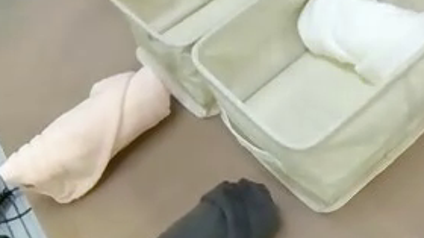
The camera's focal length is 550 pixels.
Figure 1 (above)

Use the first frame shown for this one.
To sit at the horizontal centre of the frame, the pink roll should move right.
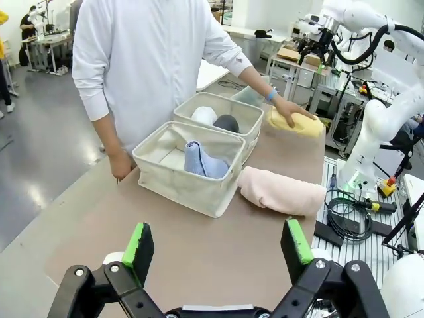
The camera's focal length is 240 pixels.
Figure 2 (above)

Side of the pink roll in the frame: right.
